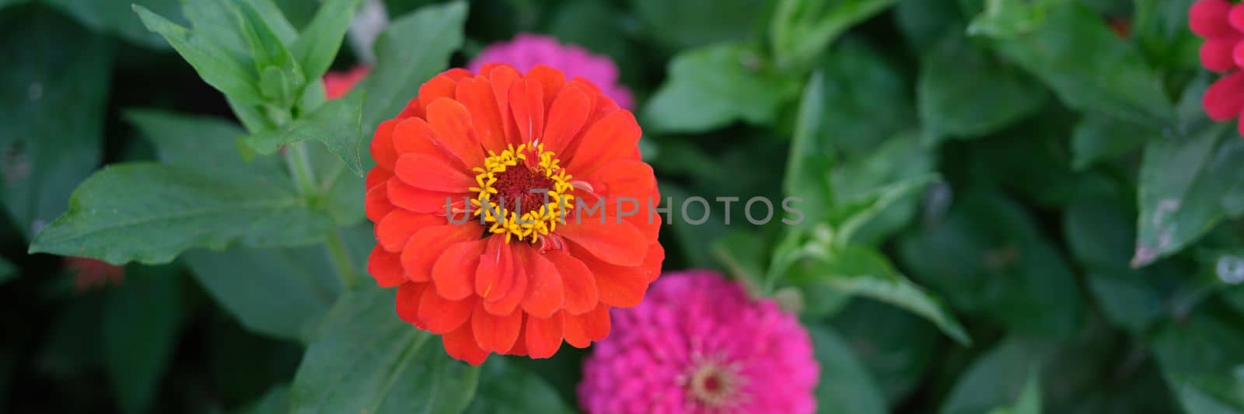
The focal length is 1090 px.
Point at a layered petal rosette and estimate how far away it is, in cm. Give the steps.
Pixel: (513, 210)
Opposite edges: (410, 101), (607, 332)
Apparent span = √((607 - 410)² + (332 - 101)²) = 304 px
Actual span ≈ 7.5 cm
Distance from the camera = focal length × actual span / apparent span = 1090 × 7.5 / 304 = 26.9 cm
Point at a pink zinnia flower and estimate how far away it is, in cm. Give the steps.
Pixel: (557, 60)
Opposite edges: (484, 47), (630, 90)
Apparent span = √((630 - 484)² + (90 - 47)²) = 152 px
Actual span ≈ 6.0 cm
Distance from the camera = focal length × actual span / apparent span = 1090 × 6.0 / 152 = 43.0 cm
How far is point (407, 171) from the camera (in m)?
0.254
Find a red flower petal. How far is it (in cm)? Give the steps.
Pixel: (607, 240)
Opposite edges: (557, 227), (644, 250)
Apparent span = √((644 - 557)² + (250 - 227)²) = 90 px
Actual span ≈ 2.2 cm
Distance from the camera = focal length × actual span / apparent span = 1090 × 2.2 / 90 = 26.6 cm
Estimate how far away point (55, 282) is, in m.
0.469
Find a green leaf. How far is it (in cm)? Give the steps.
Pixel: (174, 215)
Opposite edges: (35, 238), (321, 213)
Apparent span = √((321 - 35)² + (238 - 213)²) = 287 px
Actual span ≈ 7.7 cm
Distance from the camera = focal length × actual span / apparent span = 1090 × 7.7 / 287 = 29.2 cm
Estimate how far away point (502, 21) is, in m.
0.513
